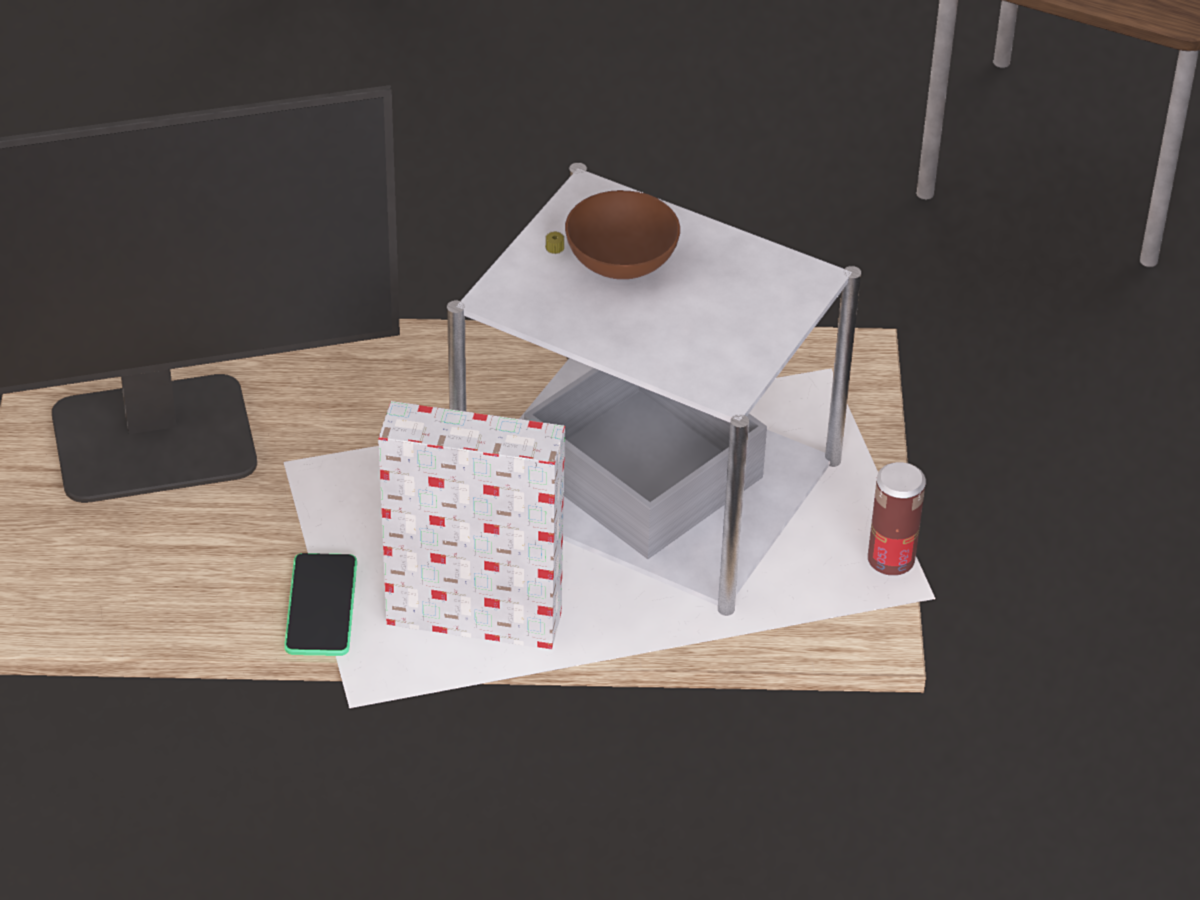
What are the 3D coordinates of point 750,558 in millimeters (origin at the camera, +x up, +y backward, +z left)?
(-120, -3505, -167)

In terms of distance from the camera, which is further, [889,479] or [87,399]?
[87,399]

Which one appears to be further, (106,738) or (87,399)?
(106,738)

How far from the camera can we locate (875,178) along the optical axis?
517.6cm

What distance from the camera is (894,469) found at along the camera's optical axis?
3430mm

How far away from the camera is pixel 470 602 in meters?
3.384

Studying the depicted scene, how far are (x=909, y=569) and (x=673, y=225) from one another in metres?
0.466

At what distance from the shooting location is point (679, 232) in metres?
3.390

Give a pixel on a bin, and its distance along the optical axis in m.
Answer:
(643, 458), 3.607 m

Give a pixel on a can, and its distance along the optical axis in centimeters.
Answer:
(896, 519), 343.1 centimeters

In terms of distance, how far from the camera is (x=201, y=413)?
3.646 meters

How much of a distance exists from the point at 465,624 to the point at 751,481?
1.279 ft

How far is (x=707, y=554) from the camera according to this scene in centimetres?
350.8

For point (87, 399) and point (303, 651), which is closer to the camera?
point (303, 651)

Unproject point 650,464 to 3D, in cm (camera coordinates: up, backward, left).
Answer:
(-1.7, -360.0, -5.8)

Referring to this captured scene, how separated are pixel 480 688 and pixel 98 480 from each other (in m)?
0.964

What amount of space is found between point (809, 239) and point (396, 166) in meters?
0.689

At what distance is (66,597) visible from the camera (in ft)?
11.336

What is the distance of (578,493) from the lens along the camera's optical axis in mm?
3539
